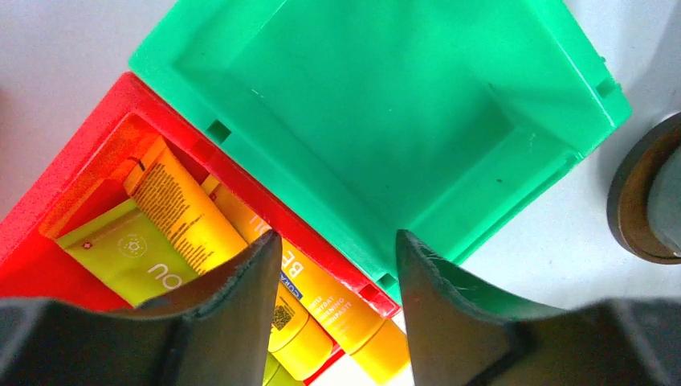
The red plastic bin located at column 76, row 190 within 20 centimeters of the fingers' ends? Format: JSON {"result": true}
